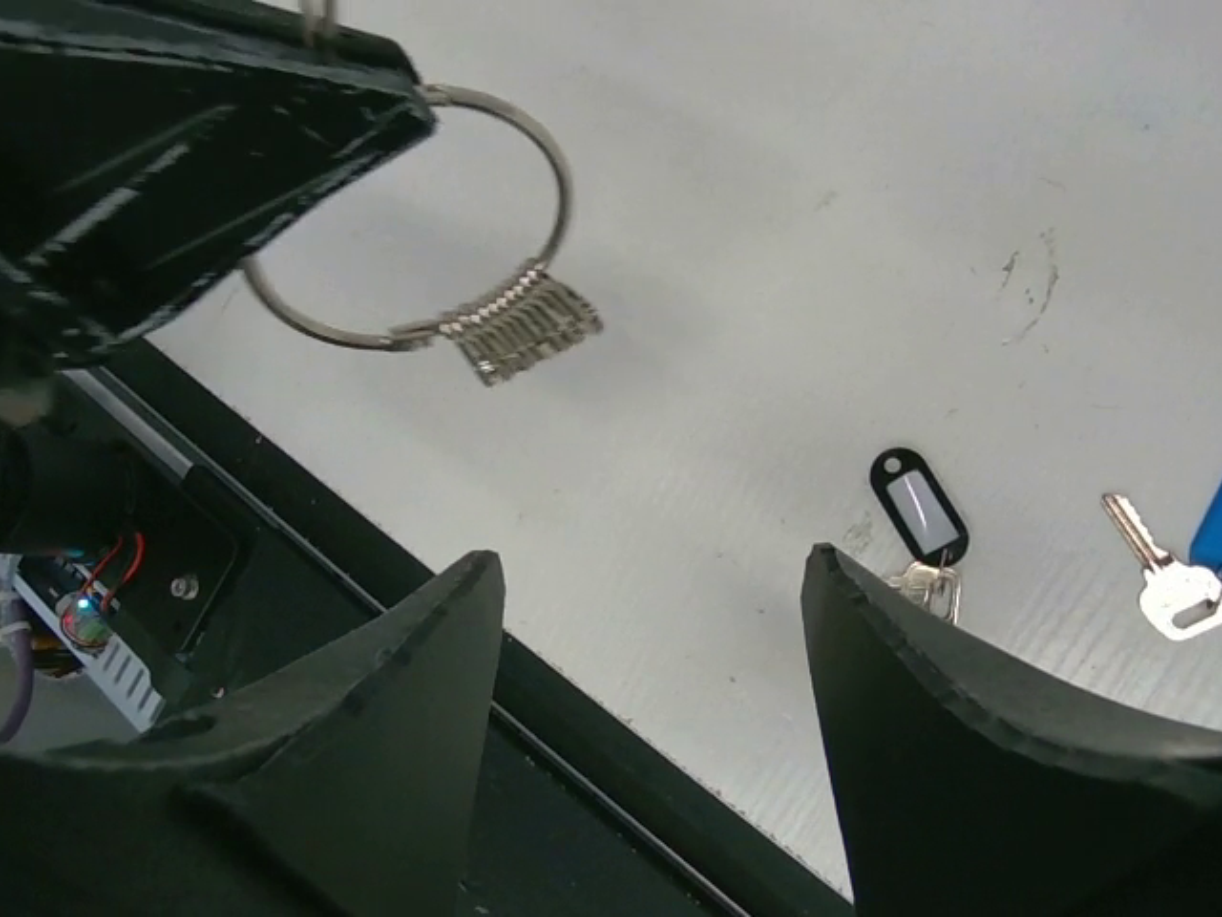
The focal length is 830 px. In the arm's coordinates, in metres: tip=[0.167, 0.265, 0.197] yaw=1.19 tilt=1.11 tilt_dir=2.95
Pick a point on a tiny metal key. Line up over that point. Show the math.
Tiny metal key: at (1182, 593)
Going straight down, the gripper lands at: (822, 597)
Gap right in the picture ≈ 0.121 m
Gap up in the picture ≈ -0.001 m
Picture right, in the arm's axes = (cos(yaw), sin(yaw)) = (cos(1.19), sin(1.19)) = (0.372, 0.928)
Picture up, in the arm's axes = (-sin(yaw), cos(yaw)) = (-0.928, 0.372)
Move = gap right · picture right + gap up · picture up = 0.121 · (0.372, 0.928) + (-0.001) · (-0.928, 0.372) = (0.046, 0.112) m
New position = tip + move = (0.167, 0.265) + (0.046, 0.112) = (0.213, 0.377) m
Length of the move = √(0.046² + 0.112²) = 0.121 m
Lined up before the move (within 0.02 m)? 0.121 ≥ 0.02, so no
